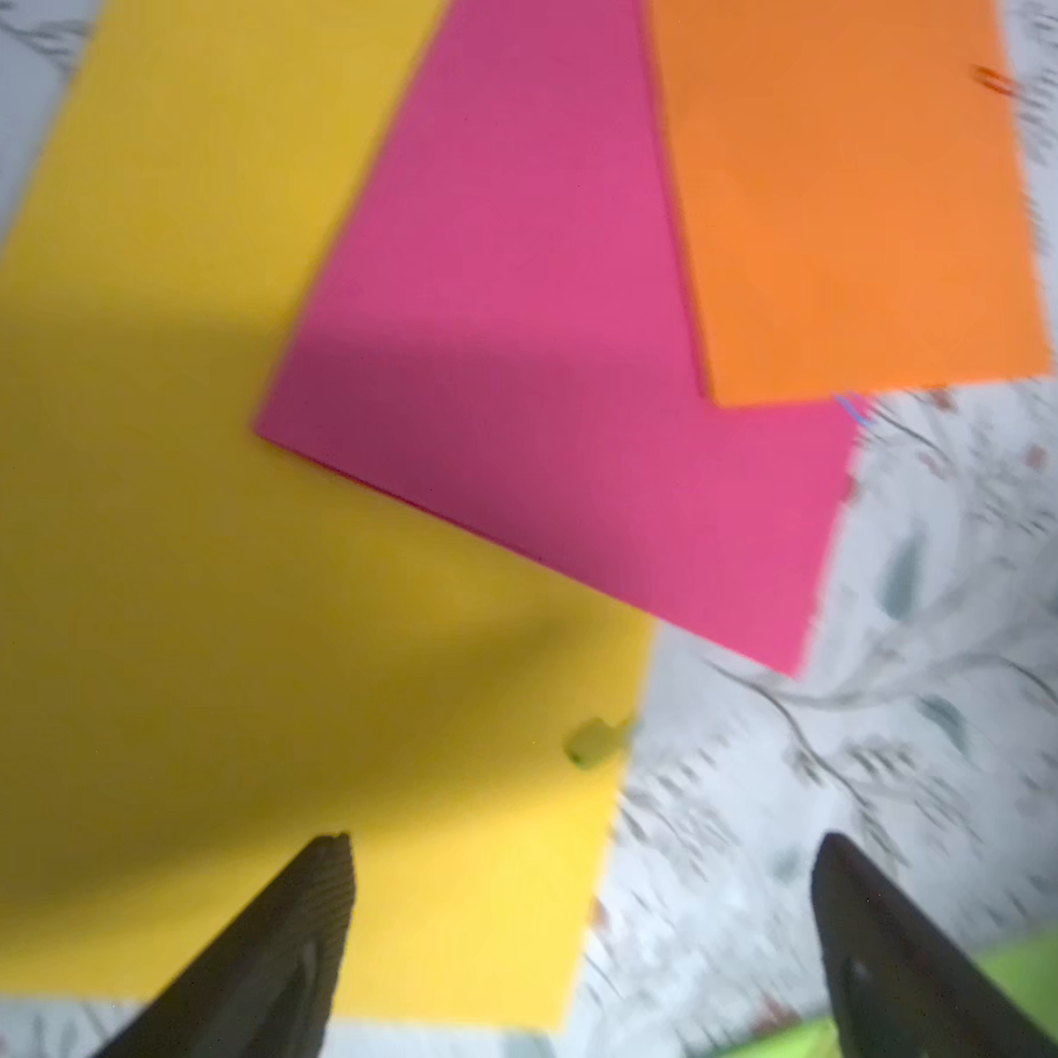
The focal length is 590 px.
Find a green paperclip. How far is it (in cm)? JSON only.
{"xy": [593, 741], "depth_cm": 14.5}
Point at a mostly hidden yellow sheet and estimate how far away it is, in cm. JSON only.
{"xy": [140, 594], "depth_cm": 11.6}
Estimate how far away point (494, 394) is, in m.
0.142
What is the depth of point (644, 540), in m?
0.154
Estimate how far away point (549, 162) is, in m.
0.151
